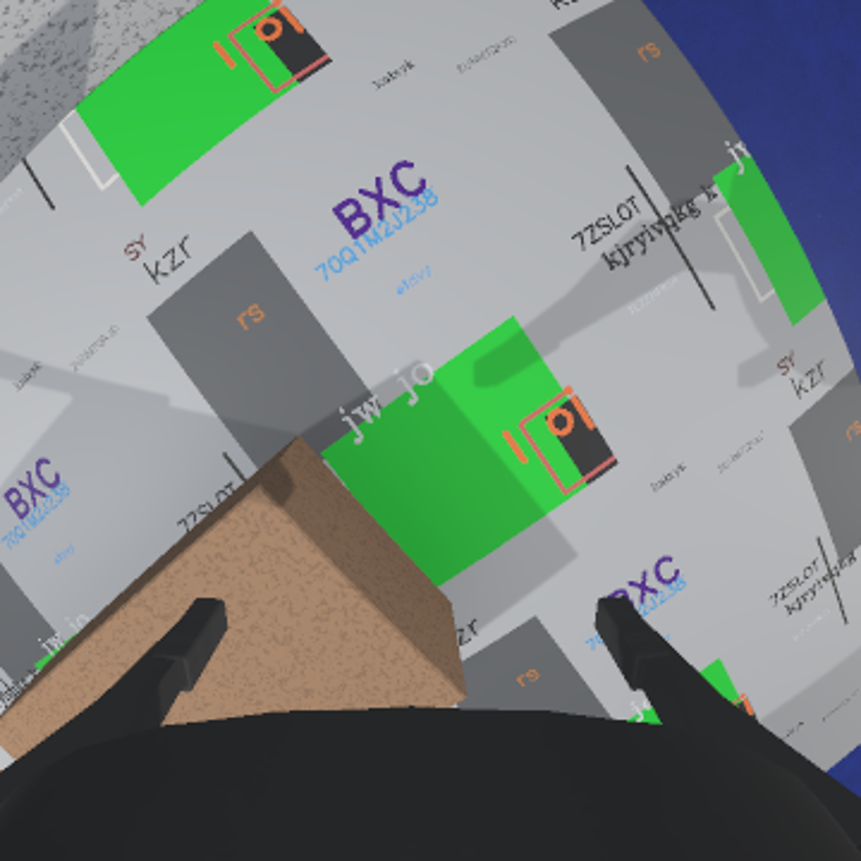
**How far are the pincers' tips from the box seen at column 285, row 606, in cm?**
5.1

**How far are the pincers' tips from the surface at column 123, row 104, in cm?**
20.8

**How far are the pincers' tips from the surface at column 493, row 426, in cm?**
10.6

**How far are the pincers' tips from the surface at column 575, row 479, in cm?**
11.7

